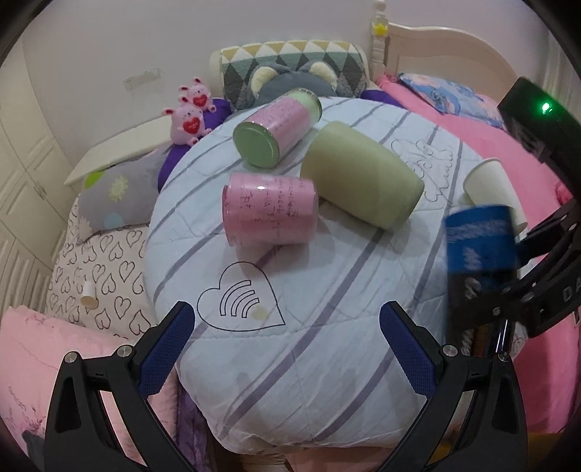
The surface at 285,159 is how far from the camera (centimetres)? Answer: Approximately 28.0 centimetres.
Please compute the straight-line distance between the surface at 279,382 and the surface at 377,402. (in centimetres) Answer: Approximately 7.4 centimetres.
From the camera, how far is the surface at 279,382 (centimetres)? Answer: Approximately 13.5 centimetres.
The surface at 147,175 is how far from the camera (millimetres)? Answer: Approximately 767 millimetres.
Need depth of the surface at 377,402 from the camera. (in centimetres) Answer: Approximately 11.9 centimetres.
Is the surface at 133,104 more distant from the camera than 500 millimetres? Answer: Yes.
